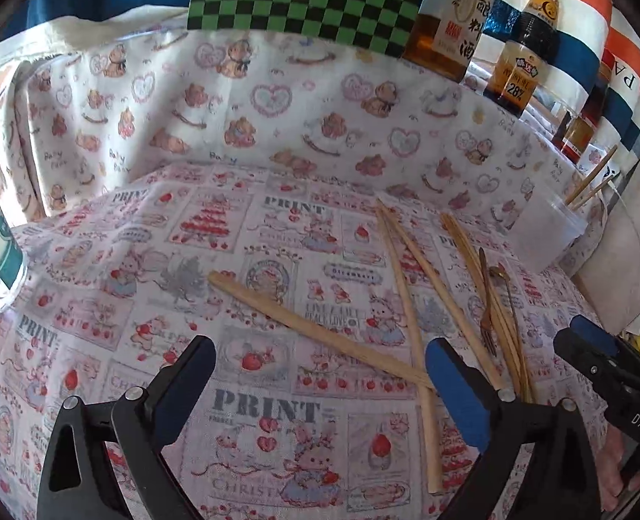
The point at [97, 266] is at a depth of 5.5 in.
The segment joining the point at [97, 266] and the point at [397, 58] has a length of 11.0 in.
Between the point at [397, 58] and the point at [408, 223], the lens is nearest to the point at [397, 58].
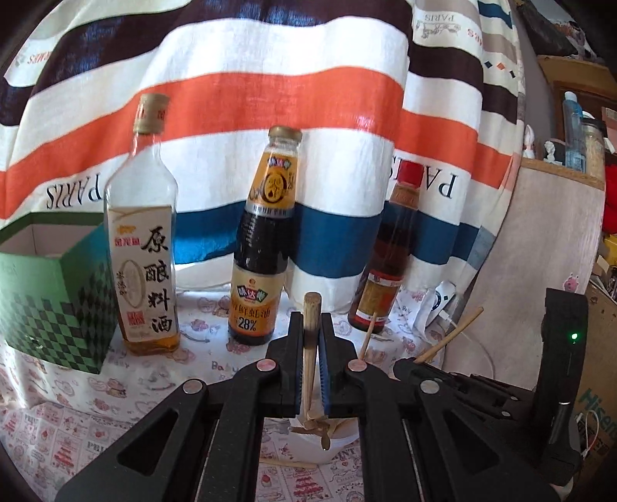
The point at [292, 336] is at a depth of 3.9 in.
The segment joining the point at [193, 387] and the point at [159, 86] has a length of 9.8 in.
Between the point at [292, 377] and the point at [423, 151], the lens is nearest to the point at [292, 377].
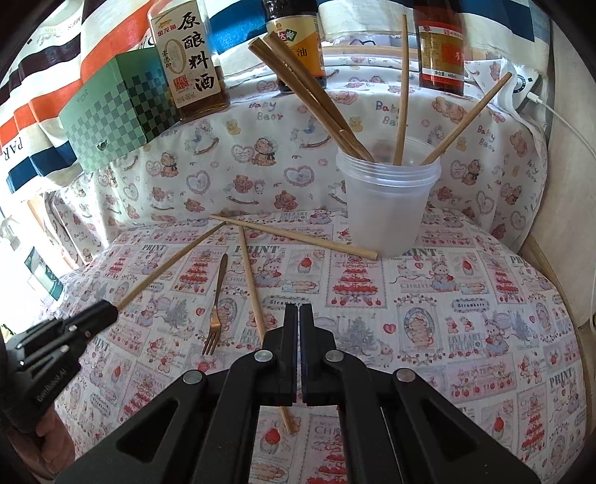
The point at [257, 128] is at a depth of 8.7 in.
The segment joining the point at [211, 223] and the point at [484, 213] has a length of 15.3 in.
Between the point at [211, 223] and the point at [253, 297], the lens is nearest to the point at [253, 297].
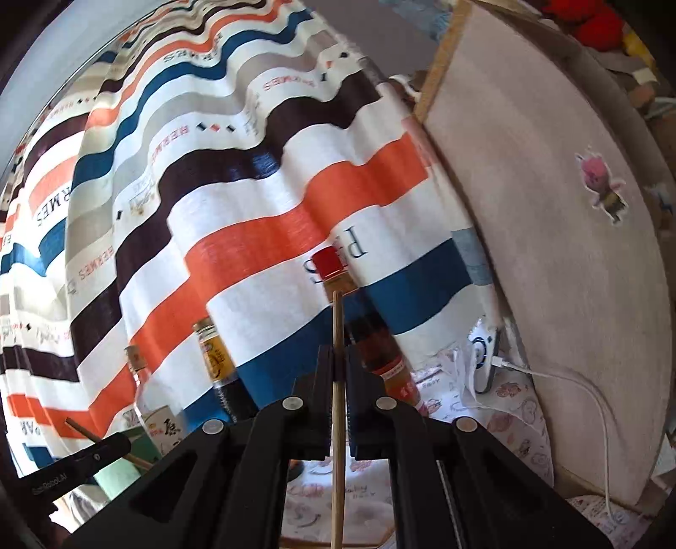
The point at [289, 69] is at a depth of 11.6 in.
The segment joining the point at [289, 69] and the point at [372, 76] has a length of 5.6 in.
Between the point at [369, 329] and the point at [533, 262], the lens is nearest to the point at [533, 262].
